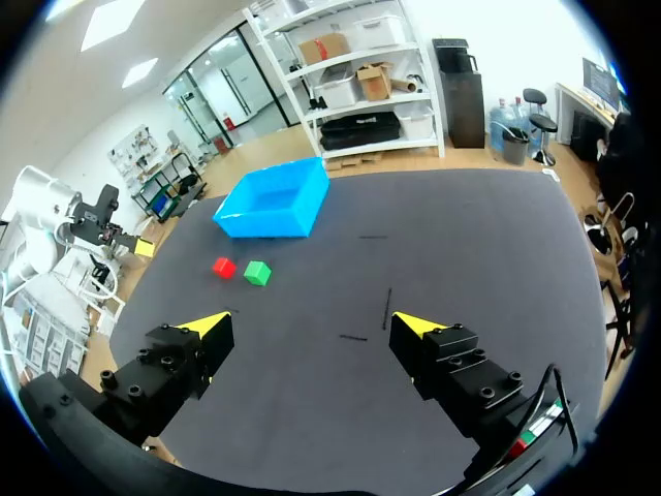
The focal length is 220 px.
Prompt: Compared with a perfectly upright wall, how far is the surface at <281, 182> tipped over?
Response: 5 deg

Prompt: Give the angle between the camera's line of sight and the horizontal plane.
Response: 46 deg

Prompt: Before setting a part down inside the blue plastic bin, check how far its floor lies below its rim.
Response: 7 cm

